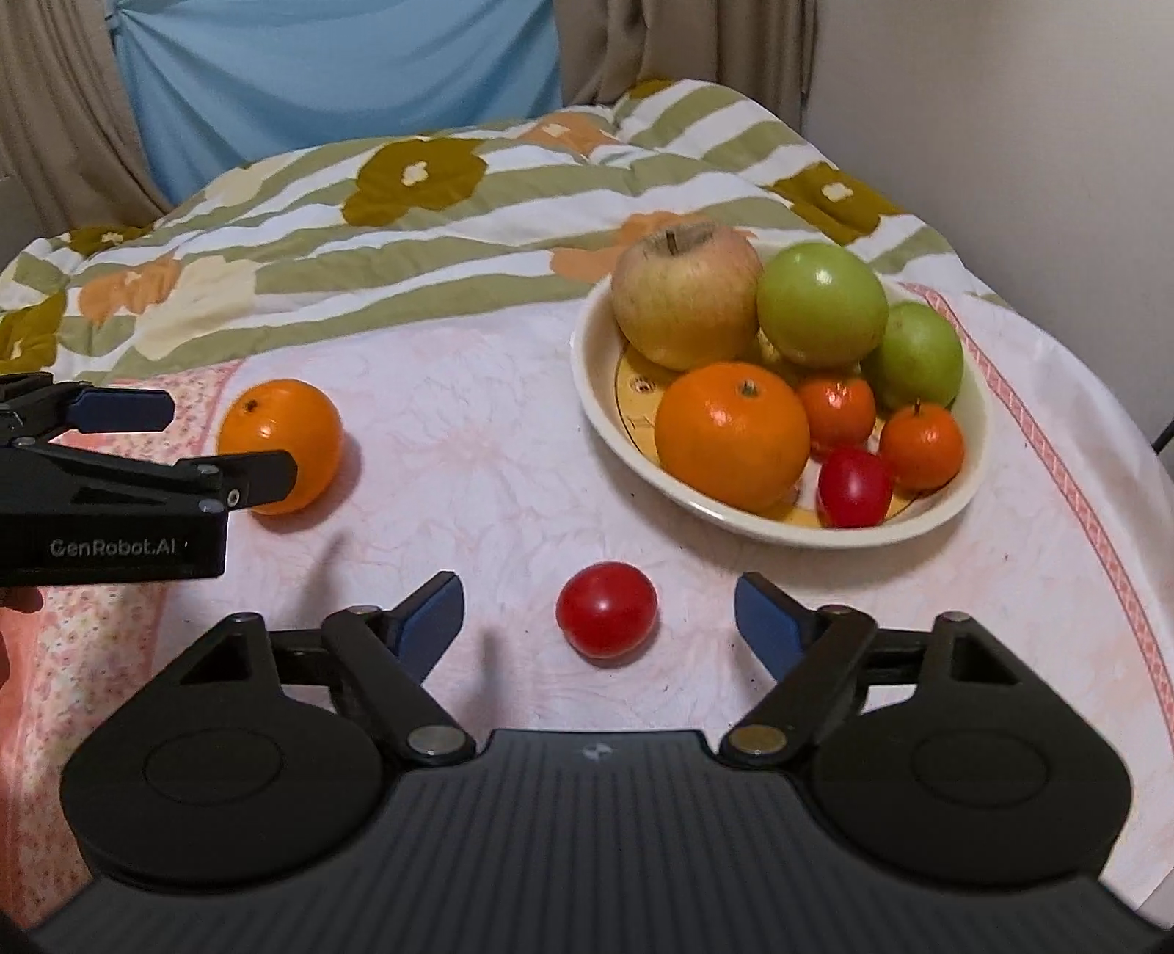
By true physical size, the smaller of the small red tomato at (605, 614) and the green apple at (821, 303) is the small red tomato.
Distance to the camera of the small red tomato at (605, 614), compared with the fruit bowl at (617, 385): closer.
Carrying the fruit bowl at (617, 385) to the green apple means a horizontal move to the right in the frame.
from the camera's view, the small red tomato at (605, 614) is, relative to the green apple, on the left.
